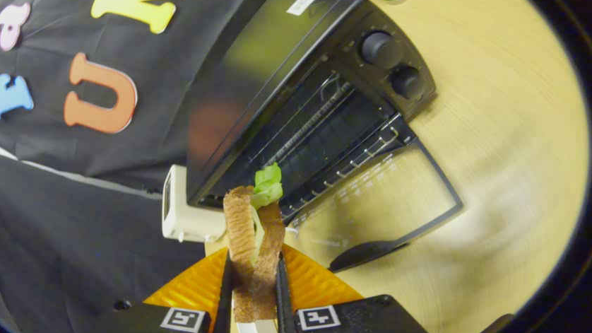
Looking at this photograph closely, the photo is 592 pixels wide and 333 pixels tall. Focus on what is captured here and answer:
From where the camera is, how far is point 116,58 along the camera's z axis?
0.455 m

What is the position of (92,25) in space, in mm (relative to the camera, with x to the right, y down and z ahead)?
(-588, -503, 328)

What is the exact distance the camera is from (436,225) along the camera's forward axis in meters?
0.230

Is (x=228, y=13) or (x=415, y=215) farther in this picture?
(x=228, y=13)

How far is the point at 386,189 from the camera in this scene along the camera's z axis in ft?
0.974

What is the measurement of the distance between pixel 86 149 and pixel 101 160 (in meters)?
0.087

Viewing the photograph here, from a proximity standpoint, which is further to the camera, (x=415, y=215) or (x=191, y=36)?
(x=191, y=36)

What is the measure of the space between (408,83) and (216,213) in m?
0.510

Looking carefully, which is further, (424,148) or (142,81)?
(142,81)

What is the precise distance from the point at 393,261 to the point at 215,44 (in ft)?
2.354

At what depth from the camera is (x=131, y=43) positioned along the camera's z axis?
1.460 ft

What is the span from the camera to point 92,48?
1.272 feet

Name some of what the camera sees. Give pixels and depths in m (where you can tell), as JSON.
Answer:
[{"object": "wire rack", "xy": [358, 154]}, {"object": "sandwich", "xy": [253, 245]}, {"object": "green lettuce leaf", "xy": [268, 184]}, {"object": "black toaster oven", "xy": [305, 83]}, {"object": "white appliance", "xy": [184, 211], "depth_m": 0.466}]

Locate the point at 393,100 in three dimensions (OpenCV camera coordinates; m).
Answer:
(0.112, -0.081, 0.227)

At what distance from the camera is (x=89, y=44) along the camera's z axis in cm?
37.3

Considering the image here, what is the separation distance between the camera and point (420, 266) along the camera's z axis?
22.2 centimetres

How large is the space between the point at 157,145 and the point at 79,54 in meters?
0.509

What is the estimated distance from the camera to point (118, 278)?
60.6 cm
